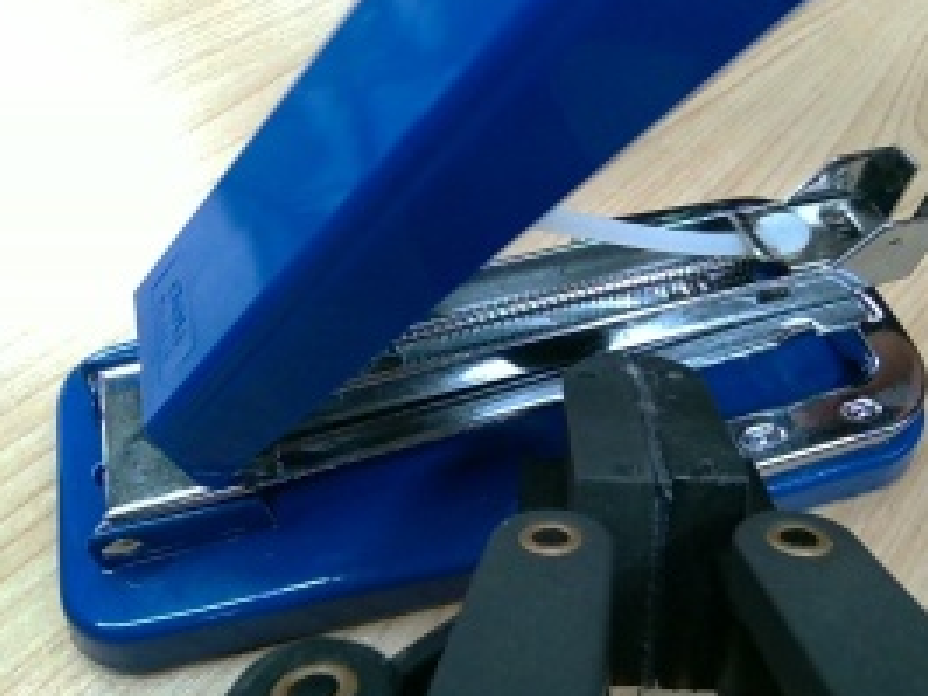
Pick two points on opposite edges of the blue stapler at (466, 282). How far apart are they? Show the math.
Real span ≈ 12.9 cm
Edges: (71, 376), (913, 178)
Span in the image = √((913 - 71)² + (376 - 178)²) = 865 px
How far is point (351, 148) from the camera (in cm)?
6.9
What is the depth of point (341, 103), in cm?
7.2
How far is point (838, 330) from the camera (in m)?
0.13
